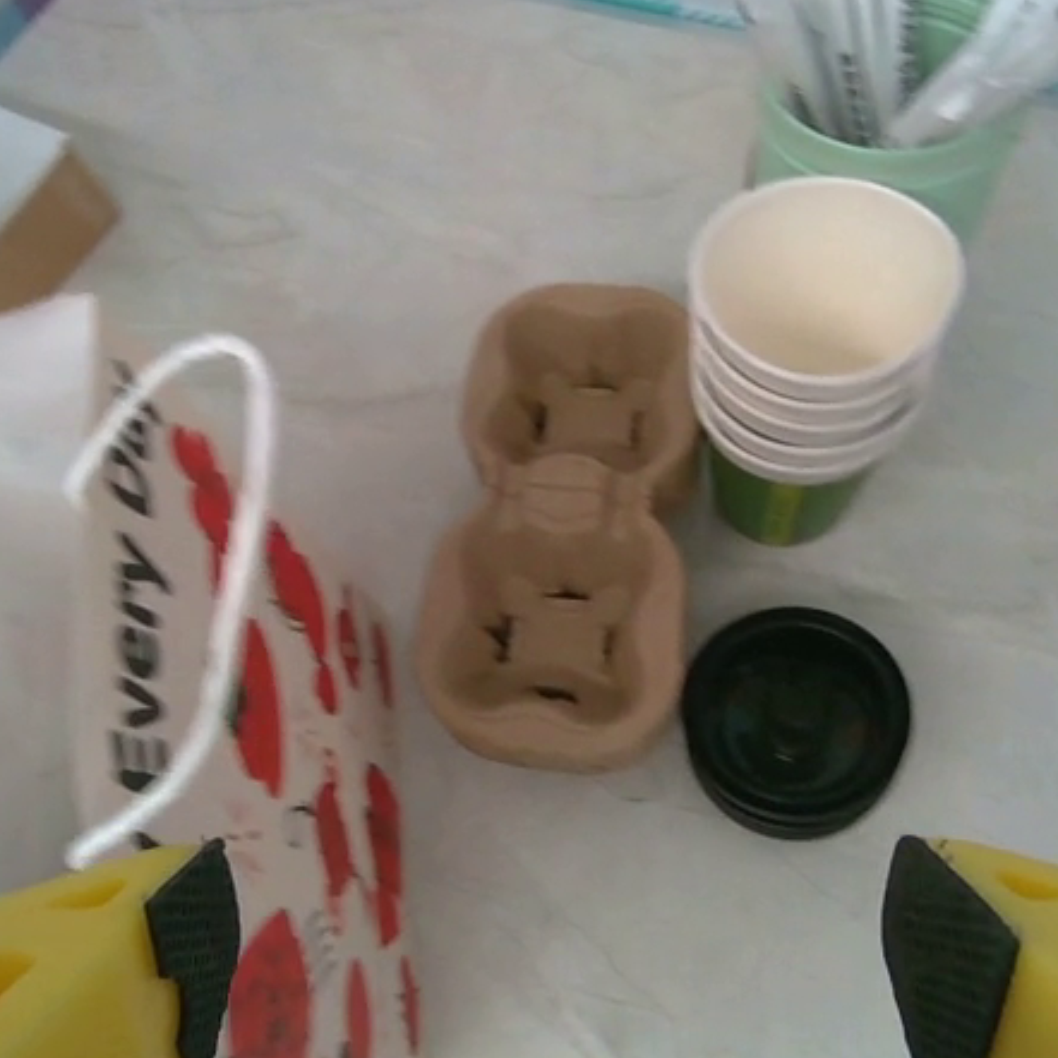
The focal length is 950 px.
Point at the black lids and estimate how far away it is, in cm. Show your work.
Pixel: (795, 720)
Edges: (796, 608), (796, 838)
Apparent span = 838 − 608 = 230 px
Actual span ≈ 9.2 cm
Depth = focal length × actual span / apparent span = 950 × 9.2 / 230 = 38.0 cm
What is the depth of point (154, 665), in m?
0.221
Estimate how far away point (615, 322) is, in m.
0.432
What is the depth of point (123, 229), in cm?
61.7
